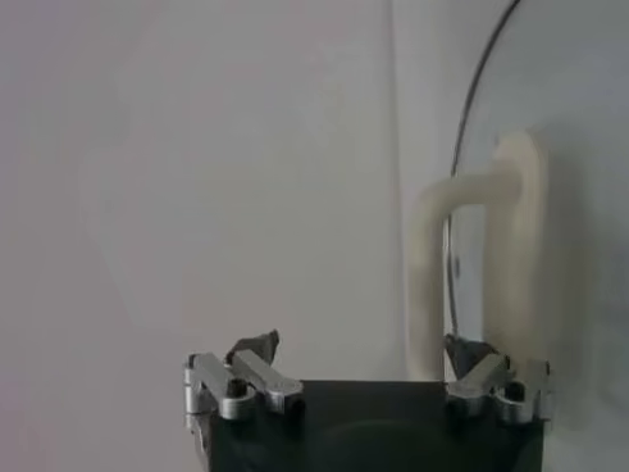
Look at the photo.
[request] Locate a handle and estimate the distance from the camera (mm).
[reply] (x=427, y=269), 207 millimetres
